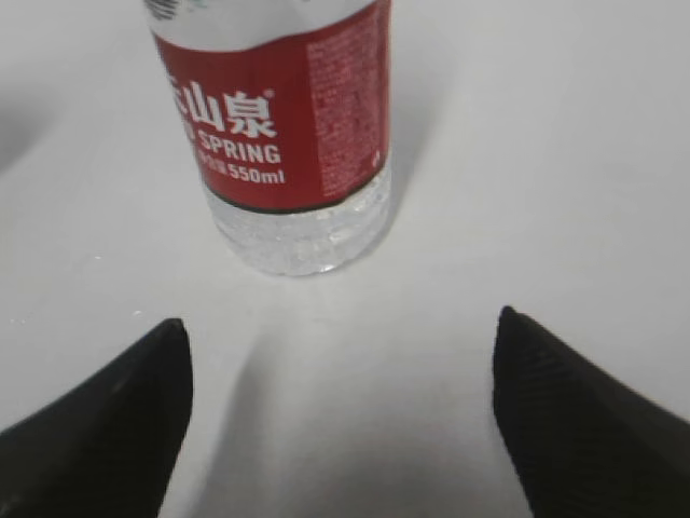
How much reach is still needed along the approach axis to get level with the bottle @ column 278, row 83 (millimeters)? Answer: About 27 mm
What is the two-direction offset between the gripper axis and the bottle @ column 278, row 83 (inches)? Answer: Left: 0.6 in; up: 2.2 in
